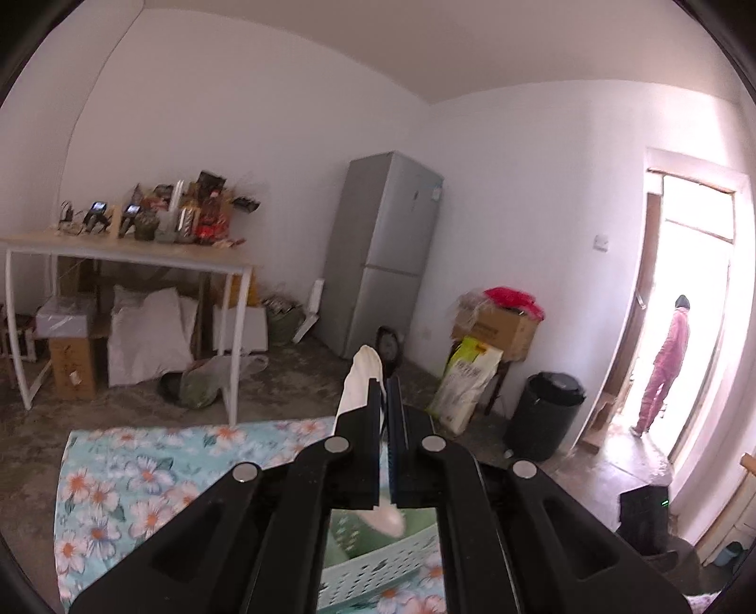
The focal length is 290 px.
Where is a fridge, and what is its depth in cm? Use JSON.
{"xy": [383, 250], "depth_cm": 212.0}
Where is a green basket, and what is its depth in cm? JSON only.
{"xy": [378, 561], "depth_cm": 18.3}
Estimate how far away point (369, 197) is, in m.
2.073
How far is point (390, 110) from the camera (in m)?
2.349
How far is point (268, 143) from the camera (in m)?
1.876
